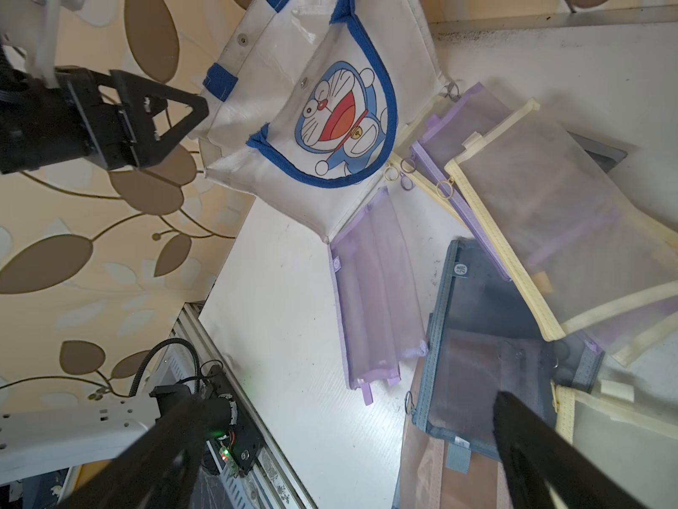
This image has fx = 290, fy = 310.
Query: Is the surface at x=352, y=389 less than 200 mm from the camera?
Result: no
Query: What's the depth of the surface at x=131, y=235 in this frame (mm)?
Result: 623
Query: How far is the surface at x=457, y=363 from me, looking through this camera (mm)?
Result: 332
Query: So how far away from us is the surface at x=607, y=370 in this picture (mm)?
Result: 272
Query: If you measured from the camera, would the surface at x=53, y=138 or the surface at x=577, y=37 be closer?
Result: surface at x=53, y=138
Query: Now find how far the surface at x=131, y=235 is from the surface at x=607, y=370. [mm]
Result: 805
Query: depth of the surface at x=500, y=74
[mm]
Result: 401
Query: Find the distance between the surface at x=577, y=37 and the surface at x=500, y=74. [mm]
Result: 89
